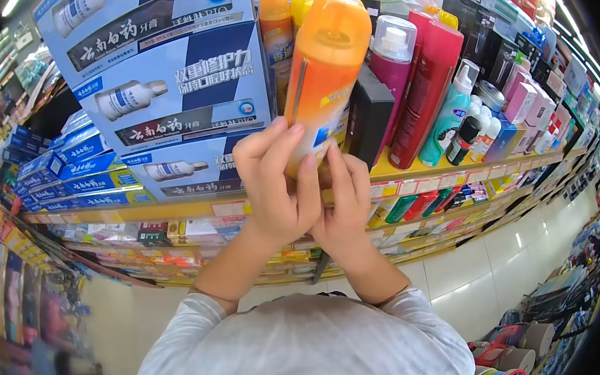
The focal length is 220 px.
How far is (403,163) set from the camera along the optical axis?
37.3 cm

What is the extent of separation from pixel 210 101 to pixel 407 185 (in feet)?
1.178

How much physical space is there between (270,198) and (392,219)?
0.521 meters

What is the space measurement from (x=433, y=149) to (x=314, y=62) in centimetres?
33.0

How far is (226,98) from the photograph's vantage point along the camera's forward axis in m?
0.218

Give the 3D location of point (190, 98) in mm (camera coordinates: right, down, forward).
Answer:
(-117, -97, 207)

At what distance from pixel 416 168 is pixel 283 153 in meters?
0.324

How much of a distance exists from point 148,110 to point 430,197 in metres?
0.616

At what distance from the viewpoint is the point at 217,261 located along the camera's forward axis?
319 millimetres

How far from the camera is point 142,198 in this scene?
0.336 m

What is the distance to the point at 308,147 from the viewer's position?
0.676 feet

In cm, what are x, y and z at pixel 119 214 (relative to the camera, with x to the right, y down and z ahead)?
(-38.2, 6.3, 35.9)

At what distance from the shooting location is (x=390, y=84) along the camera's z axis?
24.4 cm

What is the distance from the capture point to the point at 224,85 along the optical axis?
0.204m

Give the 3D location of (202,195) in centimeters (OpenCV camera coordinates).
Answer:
(-16.7, 1.5, 35.8)

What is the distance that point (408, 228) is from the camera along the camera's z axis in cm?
63.4

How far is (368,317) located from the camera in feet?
0.898

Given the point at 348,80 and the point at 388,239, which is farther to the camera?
the point at 388,239

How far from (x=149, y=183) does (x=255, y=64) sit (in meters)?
0.266
